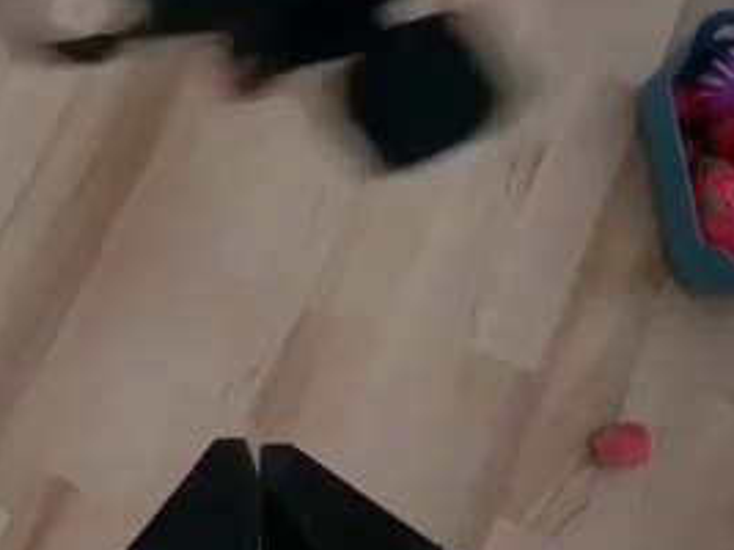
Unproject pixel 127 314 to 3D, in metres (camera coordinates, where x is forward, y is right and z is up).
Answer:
(0.455, -0.126, -0.021)

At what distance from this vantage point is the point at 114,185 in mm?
469

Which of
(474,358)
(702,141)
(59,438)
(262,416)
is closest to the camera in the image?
(59,438)

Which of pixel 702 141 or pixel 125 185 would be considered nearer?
pixel 125 185

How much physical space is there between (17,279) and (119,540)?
5.72 inches

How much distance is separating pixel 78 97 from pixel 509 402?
290 mm

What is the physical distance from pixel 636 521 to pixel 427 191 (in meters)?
0.214

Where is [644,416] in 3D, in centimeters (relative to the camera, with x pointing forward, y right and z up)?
(53.4, 15.0, -8.0)

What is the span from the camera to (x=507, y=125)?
21.64 inches

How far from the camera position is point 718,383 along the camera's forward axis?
553 mm

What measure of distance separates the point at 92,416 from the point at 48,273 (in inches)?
3.11

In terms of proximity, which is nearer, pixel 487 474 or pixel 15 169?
pixel 15 169

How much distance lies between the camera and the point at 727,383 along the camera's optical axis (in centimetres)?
55.5

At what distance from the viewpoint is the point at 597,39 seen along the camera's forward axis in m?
0.583

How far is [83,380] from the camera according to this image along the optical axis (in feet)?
1.443

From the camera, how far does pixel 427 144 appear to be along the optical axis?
298 millimetres

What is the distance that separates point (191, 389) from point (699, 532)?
0.956 ft

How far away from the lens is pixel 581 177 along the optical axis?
0.558 meters

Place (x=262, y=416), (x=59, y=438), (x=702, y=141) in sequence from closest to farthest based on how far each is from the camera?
1. (x=59, y=438)
2. (x=262, y=416)
3. (x=702, y=141)

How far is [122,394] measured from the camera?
1.459 ft

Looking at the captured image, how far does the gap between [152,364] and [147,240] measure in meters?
0.067

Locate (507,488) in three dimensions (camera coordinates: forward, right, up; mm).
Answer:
(499, 73, -115)

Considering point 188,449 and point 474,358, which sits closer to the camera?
point 188,449
